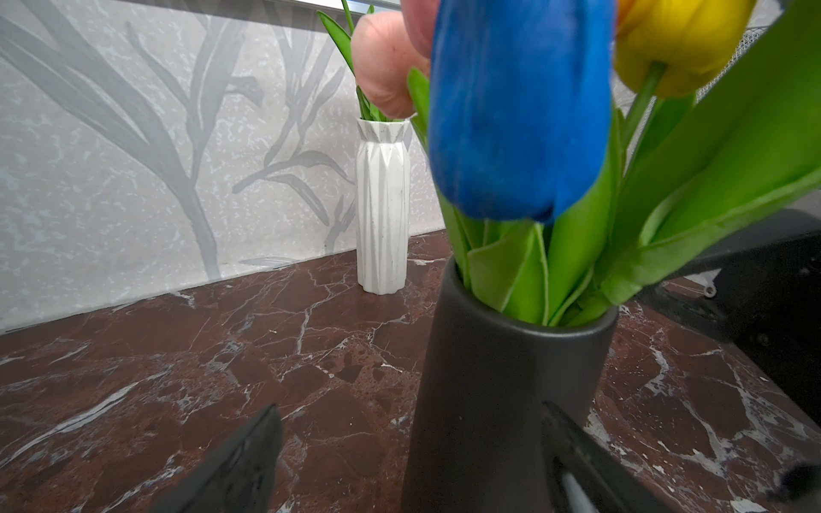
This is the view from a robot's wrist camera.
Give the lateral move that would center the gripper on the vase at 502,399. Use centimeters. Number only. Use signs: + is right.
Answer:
+4
